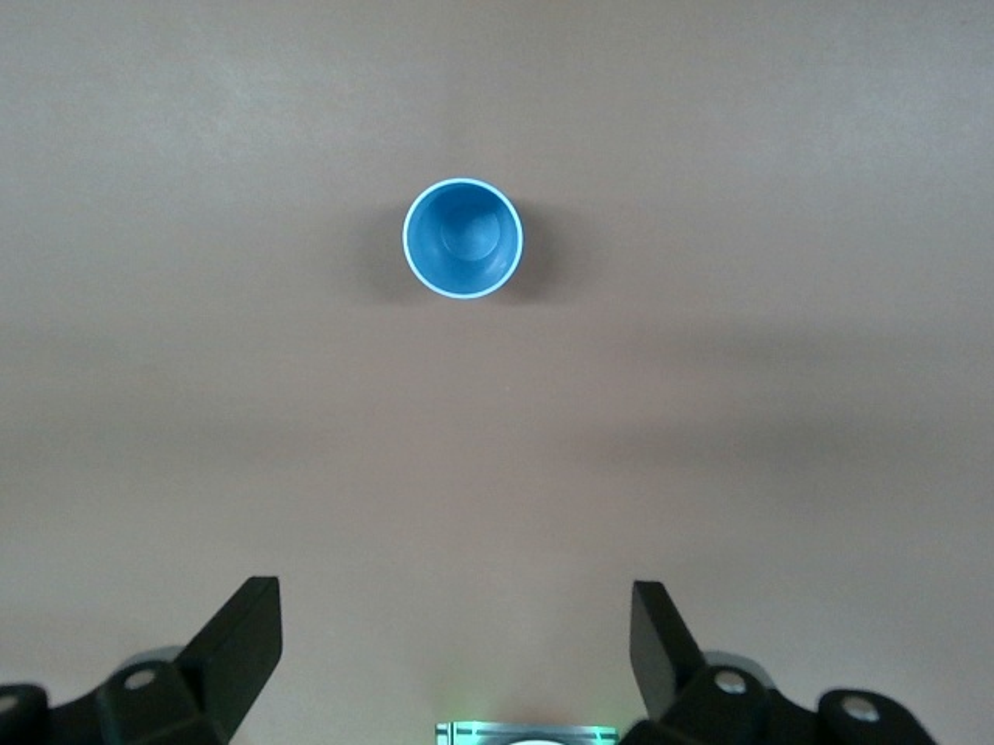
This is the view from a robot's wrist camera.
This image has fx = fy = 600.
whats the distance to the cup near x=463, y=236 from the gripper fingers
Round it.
37 centimetres
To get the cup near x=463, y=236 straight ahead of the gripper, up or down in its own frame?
up
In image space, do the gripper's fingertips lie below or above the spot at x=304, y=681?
above
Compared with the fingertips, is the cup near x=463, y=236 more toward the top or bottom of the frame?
top
